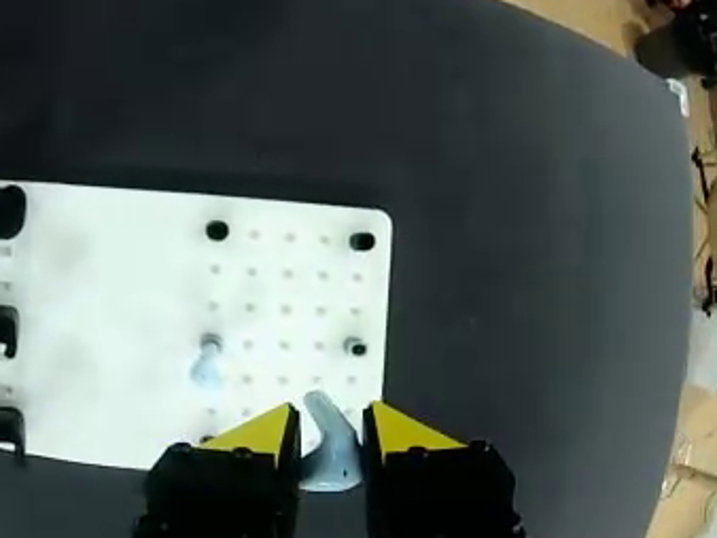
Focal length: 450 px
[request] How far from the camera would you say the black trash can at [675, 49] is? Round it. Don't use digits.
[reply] One hundred twenty-seven centimetres
